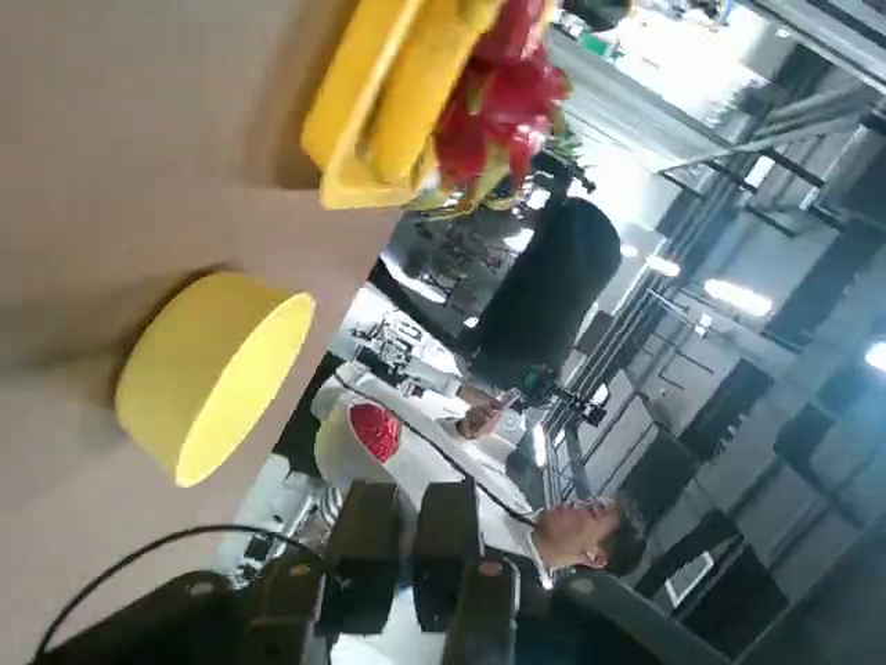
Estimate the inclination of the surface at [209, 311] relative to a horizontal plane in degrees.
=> Roughly 75 deg
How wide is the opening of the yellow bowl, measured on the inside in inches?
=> Roughly 4 inches
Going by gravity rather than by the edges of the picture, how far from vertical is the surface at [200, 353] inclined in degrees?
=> Roughly 16 deg
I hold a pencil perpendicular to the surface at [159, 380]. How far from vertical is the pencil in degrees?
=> Roughly 76 deg
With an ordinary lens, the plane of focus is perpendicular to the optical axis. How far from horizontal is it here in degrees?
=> Roughly 89 deg
